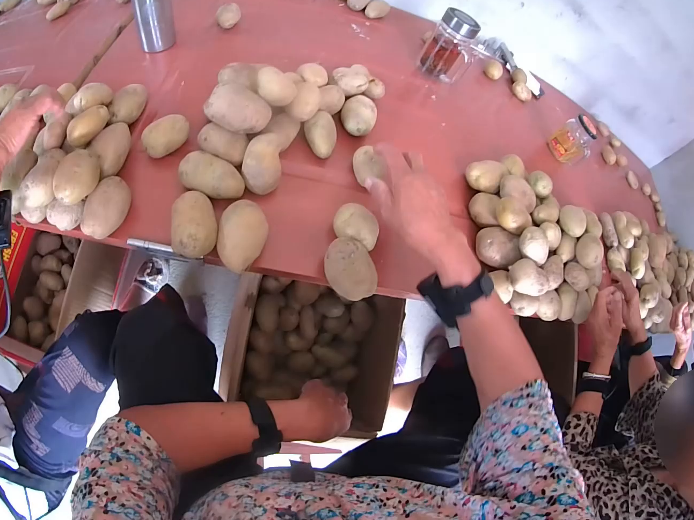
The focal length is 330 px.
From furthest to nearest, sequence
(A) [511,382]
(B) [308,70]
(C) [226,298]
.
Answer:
(C) [226,298], (B) [308,70], (A) [511,382]

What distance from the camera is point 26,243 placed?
1.649 ft

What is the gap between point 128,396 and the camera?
29.0 centimetres

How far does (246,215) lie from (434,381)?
39.9 centimetres

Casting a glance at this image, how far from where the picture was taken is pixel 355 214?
412 millimetres

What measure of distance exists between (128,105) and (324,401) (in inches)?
19.68

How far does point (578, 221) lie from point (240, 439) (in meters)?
0.593

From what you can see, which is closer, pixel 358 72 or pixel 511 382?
pixel 511 382

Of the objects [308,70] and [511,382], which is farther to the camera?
[308,70]

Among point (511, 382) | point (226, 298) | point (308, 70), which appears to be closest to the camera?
point (511, 382)

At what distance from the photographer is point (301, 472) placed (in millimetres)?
368

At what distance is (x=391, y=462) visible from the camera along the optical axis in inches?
17.25

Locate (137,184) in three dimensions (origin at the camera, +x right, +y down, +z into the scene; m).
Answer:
(-0.291, -0.108, 0.390)

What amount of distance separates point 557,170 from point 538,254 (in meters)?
0.421

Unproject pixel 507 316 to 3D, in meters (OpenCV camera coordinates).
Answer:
(0.179, 0.062, 0.333)

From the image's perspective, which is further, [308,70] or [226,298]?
[226,298]

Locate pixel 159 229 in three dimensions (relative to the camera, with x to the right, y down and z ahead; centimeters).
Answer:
(-25.1, -4.1, 39.3)

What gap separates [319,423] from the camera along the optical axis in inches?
14.00

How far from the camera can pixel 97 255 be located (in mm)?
484

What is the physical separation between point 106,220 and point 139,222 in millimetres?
67

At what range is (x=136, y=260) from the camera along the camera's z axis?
2.302 ft

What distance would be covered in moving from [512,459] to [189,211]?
42.0 cm

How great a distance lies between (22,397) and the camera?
0.287 m
